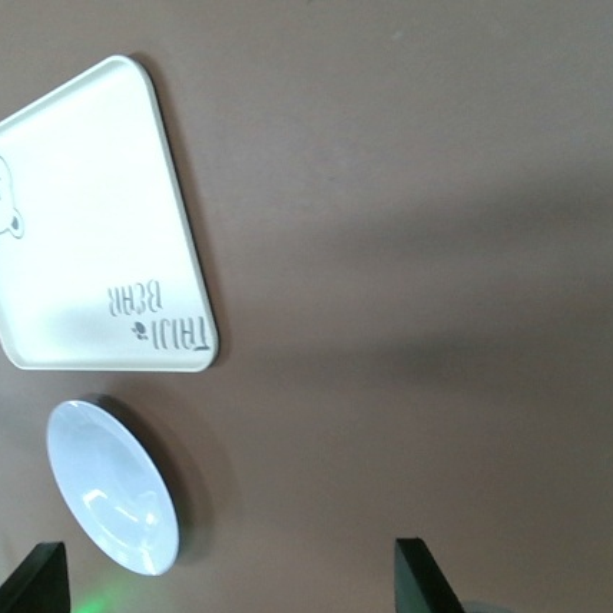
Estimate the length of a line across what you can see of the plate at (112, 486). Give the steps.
Physical size ≈ 21.5 cm
Opposite edges: (65, 403), (160, 573)
Apparent size = √((160 - 65)² + (573 - 403)²) = 195 px
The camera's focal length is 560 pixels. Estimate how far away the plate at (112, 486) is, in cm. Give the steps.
Distance from the camera = focal length × physical size / apparent size = 560 × 21.5 / 195 = 61.7 cm
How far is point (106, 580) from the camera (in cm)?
79.4
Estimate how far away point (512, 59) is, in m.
0.283
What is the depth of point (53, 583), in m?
0.140
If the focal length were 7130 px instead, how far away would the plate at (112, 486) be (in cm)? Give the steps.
Distance from the camera = focal length × physical size / apparent size = 7130 × 21.5 / 195 = 786.1 cm
